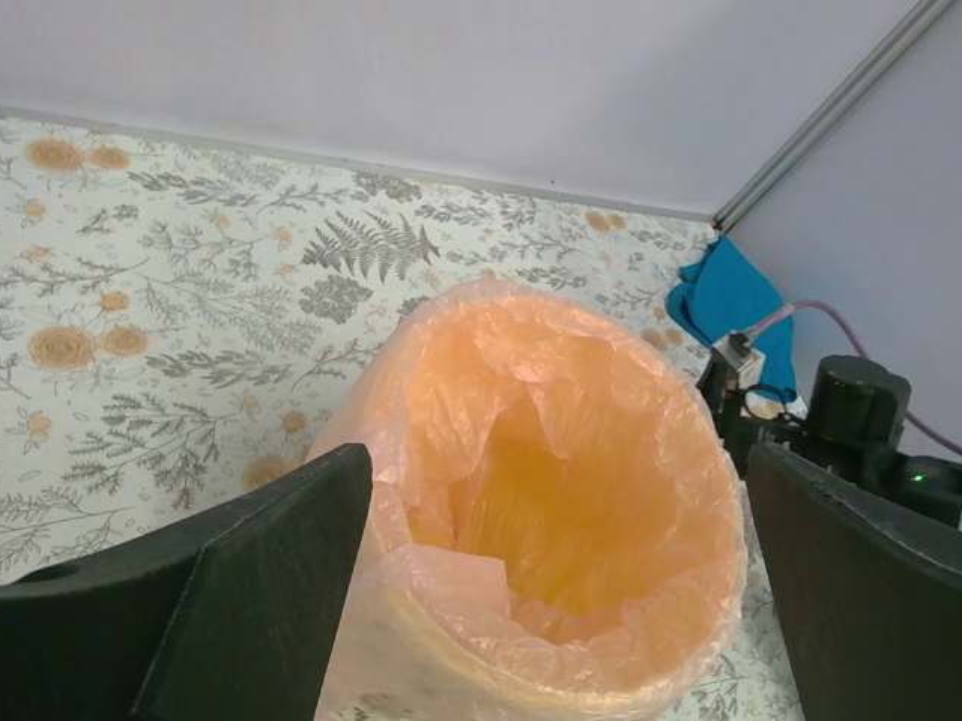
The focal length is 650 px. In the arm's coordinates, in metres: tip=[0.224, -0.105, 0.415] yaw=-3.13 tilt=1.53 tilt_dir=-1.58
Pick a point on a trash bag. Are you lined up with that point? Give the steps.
Trash bag: pixel (547, 579)
Going straight down, the gripper lands at: (275, 711)
Gap right in the picture ≈ 0.142 m
Gap up in the picture ≈ 0.079 m
Picture right, in the arm's axes = (cos(yaw), sin(yaw)) = (cos(-3.13), sin(-3.13)) = (-1.000, -0.012)
Picture up, in the arm's axes = (-sin(yaw), cos(yaw)) = (0.012, -1.000)
Move = gap right × picture right + gap up × picture up = 0.142 × (-1.000, -0.012) + 0.079 × (0.012, -1.000) = (-0.141, -0.081) m
Target = tip + move = (0.224, -0.105) + (-0.141, -0.081) = (0.083, -0.186) m
Distance to move = √((-0.141)² + (-0.081)²) = 0.163 m
Lined up (within 0.02 m)? 0.163 ≥ 0.02, so no
